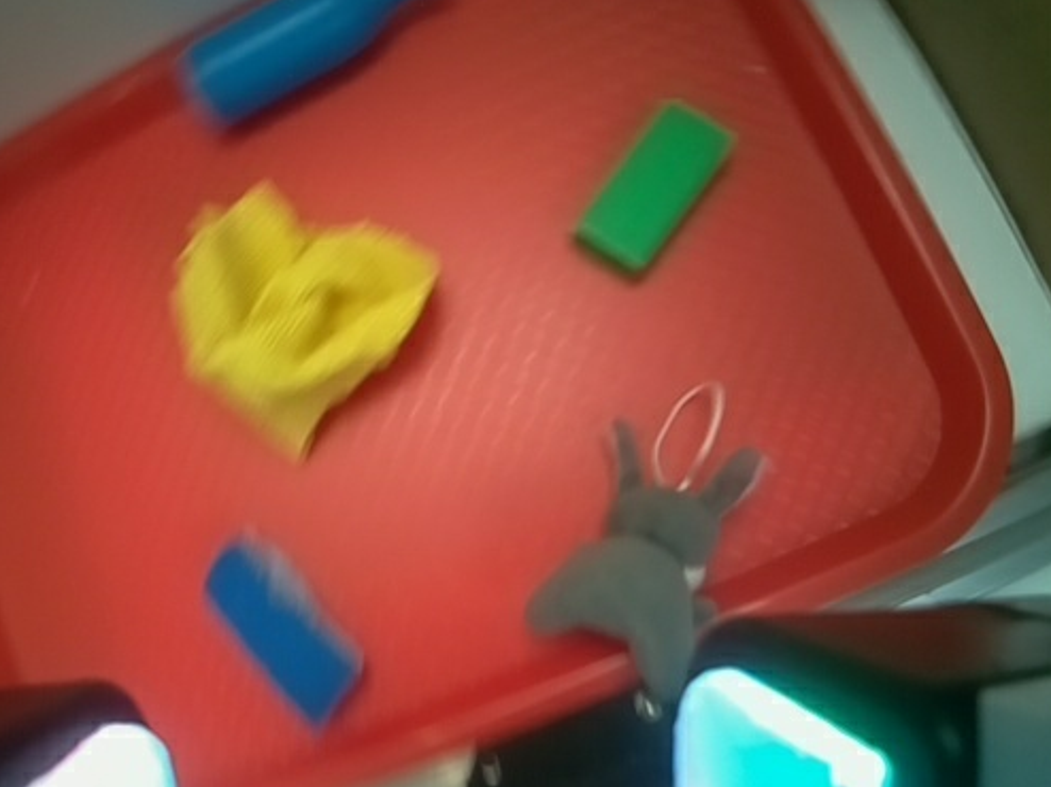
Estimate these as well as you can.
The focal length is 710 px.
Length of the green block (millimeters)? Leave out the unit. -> 65
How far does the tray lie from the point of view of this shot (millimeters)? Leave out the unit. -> 299
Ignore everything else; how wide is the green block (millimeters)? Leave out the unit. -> 30
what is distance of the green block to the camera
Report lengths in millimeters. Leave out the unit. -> 254
